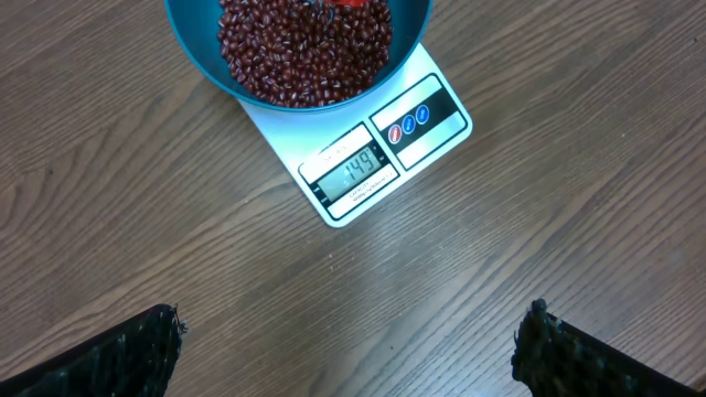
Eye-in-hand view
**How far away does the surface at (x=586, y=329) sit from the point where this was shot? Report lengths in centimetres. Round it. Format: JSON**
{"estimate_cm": 32}

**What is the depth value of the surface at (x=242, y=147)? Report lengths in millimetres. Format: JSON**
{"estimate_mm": 318}

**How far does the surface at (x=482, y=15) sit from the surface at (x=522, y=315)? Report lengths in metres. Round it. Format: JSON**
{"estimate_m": 0.27}

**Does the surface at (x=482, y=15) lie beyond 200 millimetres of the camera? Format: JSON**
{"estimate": true}

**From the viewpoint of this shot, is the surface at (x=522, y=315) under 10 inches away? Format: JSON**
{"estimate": false}

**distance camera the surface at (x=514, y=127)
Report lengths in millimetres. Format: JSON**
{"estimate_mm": 323}

